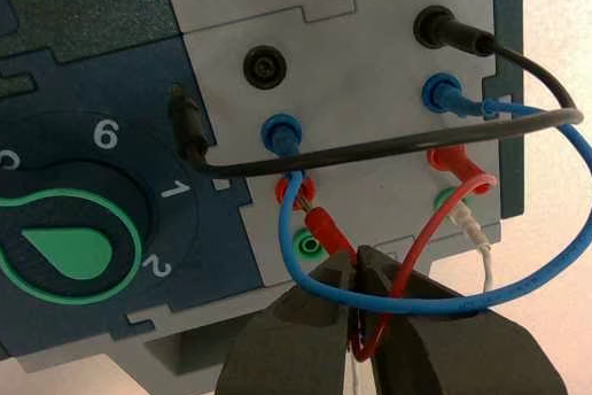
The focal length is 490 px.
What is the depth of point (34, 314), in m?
0.17
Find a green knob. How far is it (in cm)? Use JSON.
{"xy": [61, 248], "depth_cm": 14.5}
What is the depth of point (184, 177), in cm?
16.4
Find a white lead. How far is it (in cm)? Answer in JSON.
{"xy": [474, 231], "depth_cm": 17.6}
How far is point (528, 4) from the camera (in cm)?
24.9
